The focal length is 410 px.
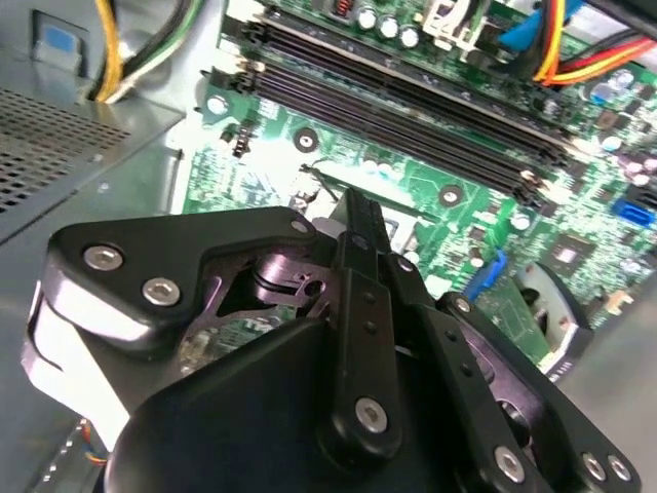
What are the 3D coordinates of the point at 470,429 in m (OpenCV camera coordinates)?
(0.025, 0.032, 0.069)

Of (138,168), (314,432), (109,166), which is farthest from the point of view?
(138,168)

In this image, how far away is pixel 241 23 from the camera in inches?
5.87

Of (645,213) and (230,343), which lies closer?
(645,213)

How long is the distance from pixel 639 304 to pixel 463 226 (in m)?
0.108

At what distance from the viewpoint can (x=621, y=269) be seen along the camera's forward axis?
21.1 centimetres

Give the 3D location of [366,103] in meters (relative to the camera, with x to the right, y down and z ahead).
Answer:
(0.017, -0.061, 0.174)

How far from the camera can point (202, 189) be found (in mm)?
207

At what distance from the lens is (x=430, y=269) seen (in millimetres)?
222

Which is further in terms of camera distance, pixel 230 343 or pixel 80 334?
pixel 230 343

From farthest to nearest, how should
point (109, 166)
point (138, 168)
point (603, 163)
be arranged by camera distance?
point (603, 163)
point (138, 168)
point (109, 166)

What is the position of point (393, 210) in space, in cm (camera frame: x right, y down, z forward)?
(3.3, -1.7, 20.1)

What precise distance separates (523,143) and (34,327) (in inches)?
7.30

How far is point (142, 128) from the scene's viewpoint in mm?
169

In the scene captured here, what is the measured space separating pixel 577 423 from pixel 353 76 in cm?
14.2

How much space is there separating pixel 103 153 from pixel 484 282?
17.9 cm

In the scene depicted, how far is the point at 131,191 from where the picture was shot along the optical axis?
0.163 metres

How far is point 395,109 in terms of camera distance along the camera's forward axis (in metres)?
0.177

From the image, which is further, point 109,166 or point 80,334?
point 109,166

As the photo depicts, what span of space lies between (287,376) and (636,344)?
22.9 cm

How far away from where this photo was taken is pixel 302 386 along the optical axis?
0.236 feet

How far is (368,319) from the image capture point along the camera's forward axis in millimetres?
86

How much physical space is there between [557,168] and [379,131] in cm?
8.4
